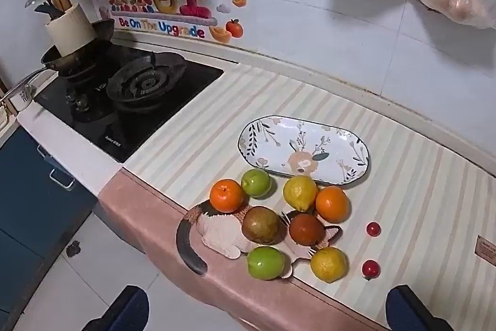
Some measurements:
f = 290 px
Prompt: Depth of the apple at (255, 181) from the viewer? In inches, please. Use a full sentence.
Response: Relative to the camera, the apple at (255, 181) sits at a depth of 20.8 inches.

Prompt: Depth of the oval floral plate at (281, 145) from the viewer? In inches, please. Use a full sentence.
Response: Relative to the camera, the oval floral plate at (281, 145) sits at a depth of 24.3 inches.

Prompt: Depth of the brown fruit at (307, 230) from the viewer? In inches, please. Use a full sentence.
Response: Relative to the camera, the brown fruit at (307, 230) sits at a depth of 18.6 inches.

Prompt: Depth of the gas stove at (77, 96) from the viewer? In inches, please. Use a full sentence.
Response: Relative to the camera, the gas stove at (77, 96) sits at a depth of 28.0 inches.

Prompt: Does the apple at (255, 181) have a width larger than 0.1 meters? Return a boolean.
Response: false

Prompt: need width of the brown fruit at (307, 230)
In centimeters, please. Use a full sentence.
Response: To grasp the brown fruit at (307, 230), the gripper must open about 5.9 centimeters.

